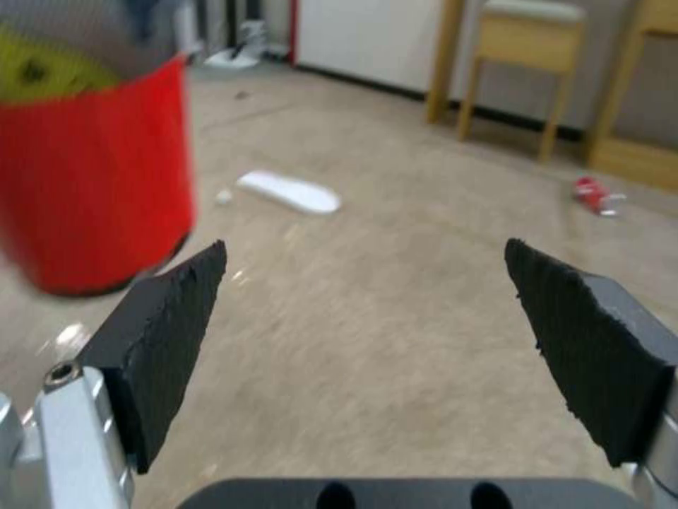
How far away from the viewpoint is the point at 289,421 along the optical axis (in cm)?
36.2

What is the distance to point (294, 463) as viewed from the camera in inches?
12.97

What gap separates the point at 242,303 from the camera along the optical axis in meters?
0.487

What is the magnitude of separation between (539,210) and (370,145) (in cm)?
51.0

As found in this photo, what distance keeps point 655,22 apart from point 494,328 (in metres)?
1.263

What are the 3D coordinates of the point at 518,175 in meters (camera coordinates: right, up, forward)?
(0.554, 0.185, 1.068)

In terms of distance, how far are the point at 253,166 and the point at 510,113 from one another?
150.3cm

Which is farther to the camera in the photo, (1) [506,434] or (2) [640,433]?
(1) [506,434]

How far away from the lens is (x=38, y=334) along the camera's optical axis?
40.7 centimetres

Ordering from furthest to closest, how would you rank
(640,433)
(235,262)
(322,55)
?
(322,55), (235,262), (640,433)

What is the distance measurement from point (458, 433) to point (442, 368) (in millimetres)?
76

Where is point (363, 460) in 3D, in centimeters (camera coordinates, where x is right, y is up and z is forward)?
(2.3, -15.3, 34.0)

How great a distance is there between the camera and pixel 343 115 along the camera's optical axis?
4.449ft

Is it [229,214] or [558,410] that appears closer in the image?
[558,410]

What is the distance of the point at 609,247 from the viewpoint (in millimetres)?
766

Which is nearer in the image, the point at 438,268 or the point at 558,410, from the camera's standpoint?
the point at 558,410

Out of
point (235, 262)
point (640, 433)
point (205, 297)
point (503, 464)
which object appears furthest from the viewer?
point (235, 262)

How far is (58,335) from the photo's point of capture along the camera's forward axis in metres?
0.410

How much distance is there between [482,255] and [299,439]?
475 mm

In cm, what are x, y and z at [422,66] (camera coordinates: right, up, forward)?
(47.3, 81.4, 197.7)

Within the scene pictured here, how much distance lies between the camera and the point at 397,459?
0.345m

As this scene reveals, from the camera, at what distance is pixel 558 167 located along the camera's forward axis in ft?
3.853

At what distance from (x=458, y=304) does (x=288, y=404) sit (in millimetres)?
305
